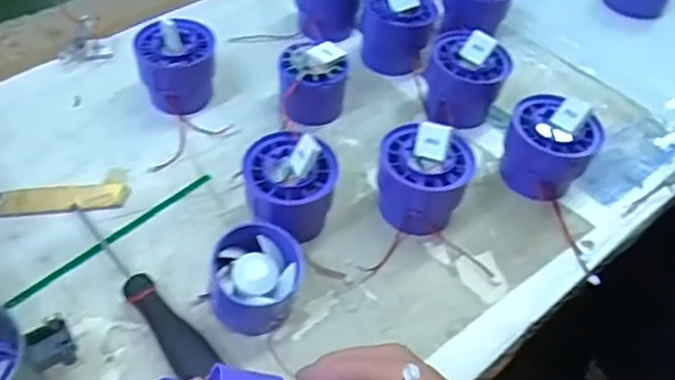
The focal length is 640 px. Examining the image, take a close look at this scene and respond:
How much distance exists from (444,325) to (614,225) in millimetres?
142

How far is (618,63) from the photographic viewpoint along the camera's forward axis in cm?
55.7

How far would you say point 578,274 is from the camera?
393mm

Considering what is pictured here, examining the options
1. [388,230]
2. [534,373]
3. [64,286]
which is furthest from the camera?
[534,373]

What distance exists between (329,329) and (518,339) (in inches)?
4.15

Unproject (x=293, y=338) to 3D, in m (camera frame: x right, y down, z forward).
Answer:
(-0.024, 0.082, 0.353)

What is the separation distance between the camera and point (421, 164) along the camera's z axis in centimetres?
38.4

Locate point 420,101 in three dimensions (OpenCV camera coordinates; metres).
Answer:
(0.062, -0.066, 0.481)

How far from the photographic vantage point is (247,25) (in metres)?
0.53

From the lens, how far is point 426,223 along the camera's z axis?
385 millimetres

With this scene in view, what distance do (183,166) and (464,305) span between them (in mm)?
202

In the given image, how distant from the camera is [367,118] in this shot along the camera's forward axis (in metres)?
0.46

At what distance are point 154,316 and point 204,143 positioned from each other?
14.3 cm

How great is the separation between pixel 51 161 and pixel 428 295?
26.3 cm

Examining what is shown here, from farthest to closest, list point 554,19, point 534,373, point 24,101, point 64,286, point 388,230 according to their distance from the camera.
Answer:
point 534,373 → point 554,19 → point 24,101 → point 388,230 → point 64,286

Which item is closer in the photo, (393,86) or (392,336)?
(392,336)

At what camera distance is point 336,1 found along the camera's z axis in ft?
1.63

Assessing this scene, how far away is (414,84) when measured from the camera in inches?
19.22

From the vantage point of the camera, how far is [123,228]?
0.39m

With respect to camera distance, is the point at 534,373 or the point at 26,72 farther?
the point at 534,373

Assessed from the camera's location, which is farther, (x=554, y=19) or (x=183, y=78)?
(x=554, y=19)

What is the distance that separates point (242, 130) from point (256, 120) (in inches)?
0.53

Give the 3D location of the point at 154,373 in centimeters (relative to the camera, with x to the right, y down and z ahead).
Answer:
(-9.6, 9.7, 33.4)
